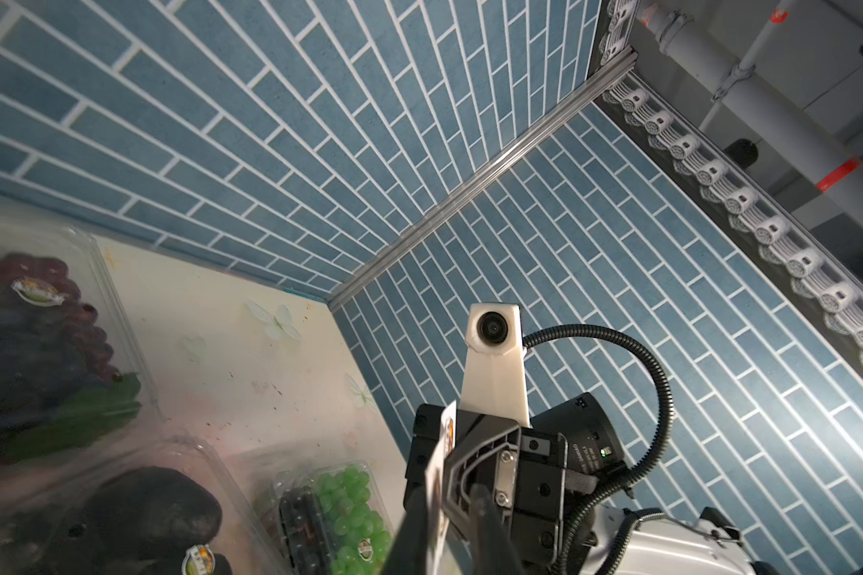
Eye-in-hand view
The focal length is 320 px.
In its own frame, the gripper should go toward the sticker at 199,557 by 0.18 m to the left and 0.17 m down.
Along the gripper's pointing direction, the sticker at 199,557 lies ahead of the fingertips by 0.07 m.
